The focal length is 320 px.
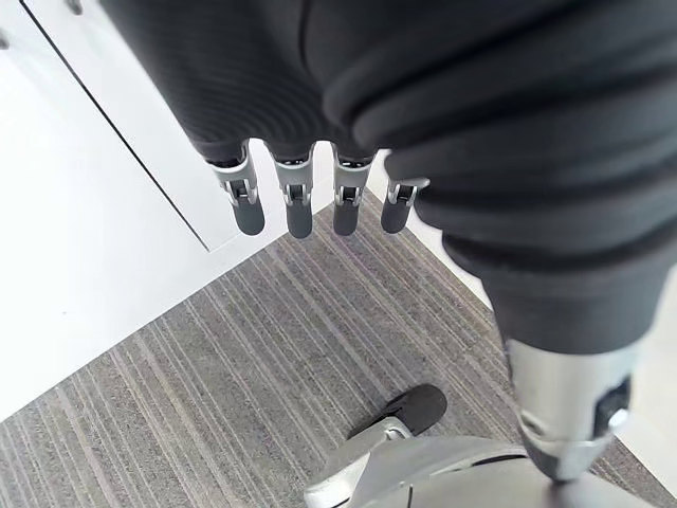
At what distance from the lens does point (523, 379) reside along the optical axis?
0.291 ft

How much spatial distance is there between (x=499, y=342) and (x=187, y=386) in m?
0.580

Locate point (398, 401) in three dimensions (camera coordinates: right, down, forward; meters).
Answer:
(0.088, 0.242, 0.557)

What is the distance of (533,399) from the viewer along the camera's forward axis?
91mm

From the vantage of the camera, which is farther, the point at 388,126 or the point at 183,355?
the point at 183,355

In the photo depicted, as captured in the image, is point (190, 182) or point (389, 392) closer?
point (190, 182)

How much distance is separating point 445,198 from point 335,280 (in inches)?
23.29

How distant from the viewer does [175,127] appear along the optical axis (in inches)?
13.59

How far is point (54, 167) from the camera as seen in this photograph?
29.8cm

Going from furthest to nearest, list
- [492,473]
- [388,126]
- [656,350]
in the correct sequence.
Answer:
1. [656,350]
2. [492,473]
3. [388,126]

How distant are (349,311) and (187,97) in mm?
567

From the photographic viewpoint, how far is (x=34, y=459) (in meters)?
0.529

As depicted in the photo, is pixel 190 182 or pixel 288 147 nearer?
pixel 288 147

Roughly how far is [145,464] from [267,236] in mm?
443

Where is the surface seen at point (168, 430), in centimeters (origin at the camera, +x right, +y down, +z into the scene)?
(-30.6, 28.7, 54.8)

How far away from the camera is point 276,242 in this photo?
68.6 centimetres

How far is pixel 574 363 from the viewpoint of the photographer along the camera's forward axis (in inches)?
2.96

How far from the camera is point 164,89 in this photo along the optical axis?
0.257 ft

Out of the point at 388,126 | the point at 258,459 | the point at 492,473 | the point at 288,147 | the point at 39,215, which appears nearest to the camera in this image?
the point at 388,126

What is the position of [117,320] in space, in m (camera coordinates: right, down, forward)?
(-0.404, 0.102, 0.564)

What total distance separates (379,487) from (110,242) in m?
0.425

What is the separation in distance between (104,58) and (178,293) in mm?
443

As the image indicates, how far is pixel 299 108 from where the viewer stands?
0.080 meters
